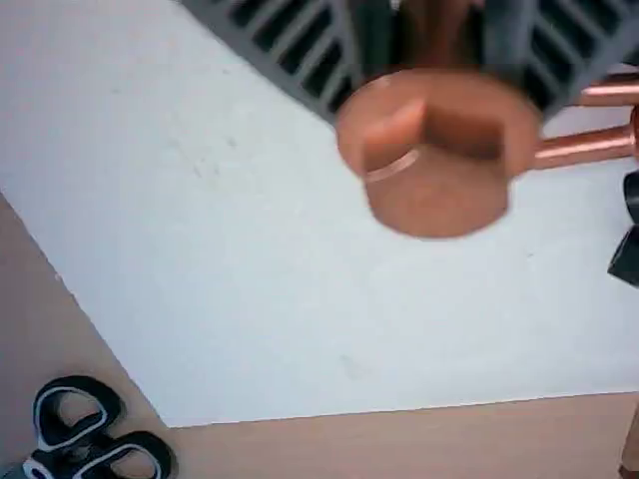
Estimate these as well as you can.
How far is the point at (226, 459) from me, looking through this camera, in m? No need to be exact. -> Around 0.24 meters
